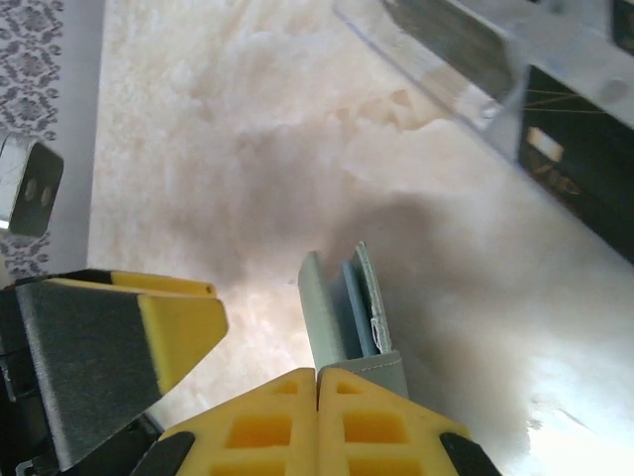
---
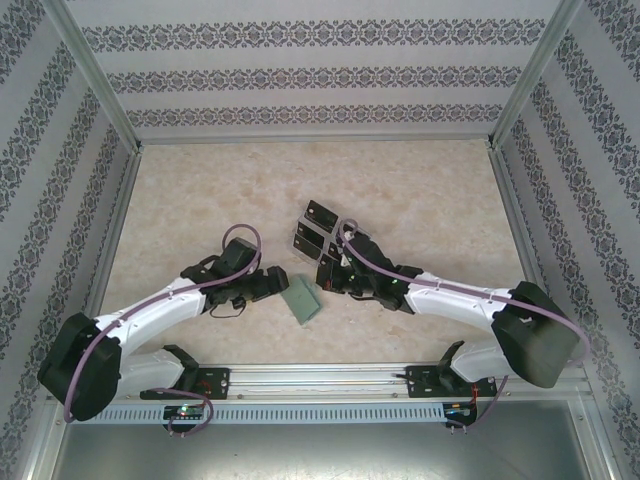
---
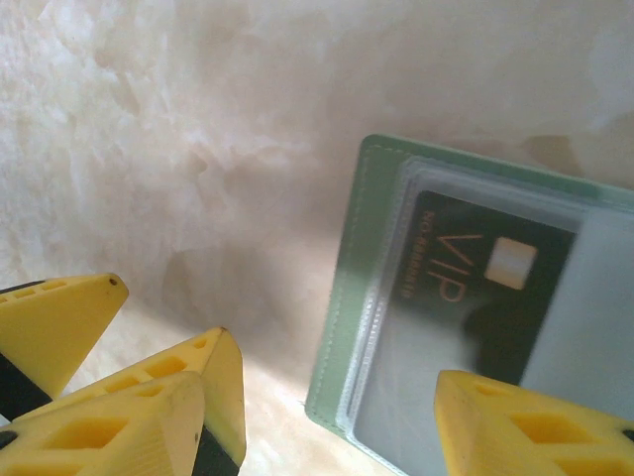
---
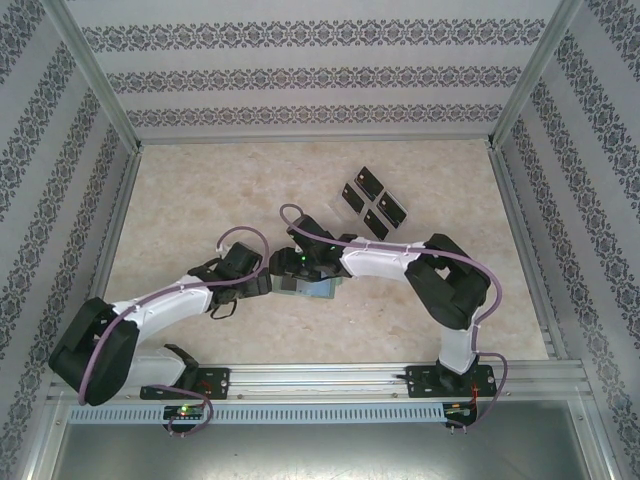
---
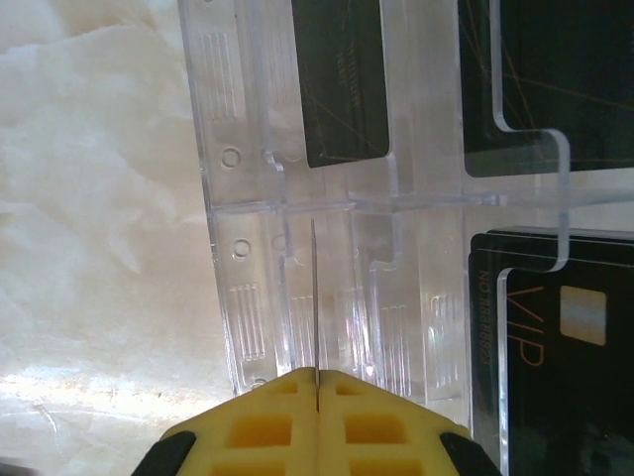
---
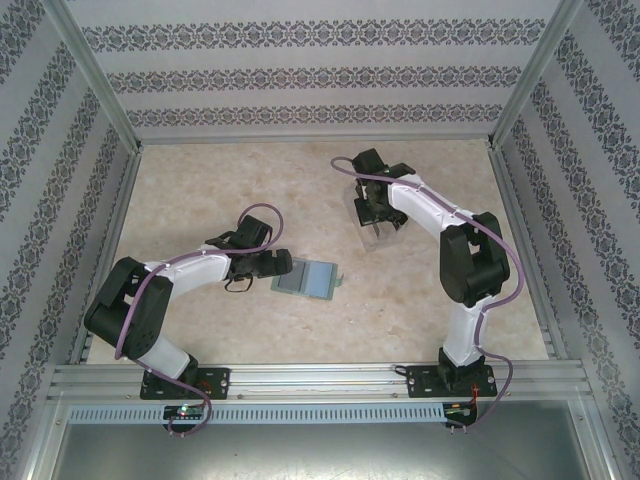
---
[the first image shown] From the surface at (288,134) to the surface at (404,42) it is 88 mm.
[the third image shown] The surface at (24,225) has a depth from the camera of 314 mm.
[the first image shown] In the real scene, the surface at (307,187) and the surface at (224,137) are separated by 105 mm, point to point.
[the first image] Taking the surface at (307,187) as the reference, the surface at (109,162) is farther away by 260 mm.
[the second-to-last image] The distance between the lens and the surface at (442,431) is 64 mm.
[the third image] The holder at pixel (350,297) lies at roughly 123 mm from the camera.
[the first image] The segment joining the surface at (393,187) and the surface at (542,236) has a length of 70 mm.
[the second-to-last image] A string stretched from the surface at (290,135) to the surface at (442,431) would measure 123 mm.
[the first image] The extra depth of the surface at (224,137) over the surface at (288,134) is 54 mm.
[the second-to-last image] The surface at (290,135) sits 156 mm from the camera.
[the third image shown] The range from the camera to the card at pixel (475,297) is 97 mm.
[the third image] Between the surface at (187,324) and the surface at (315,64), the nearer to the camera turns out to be the surface at (315,64).
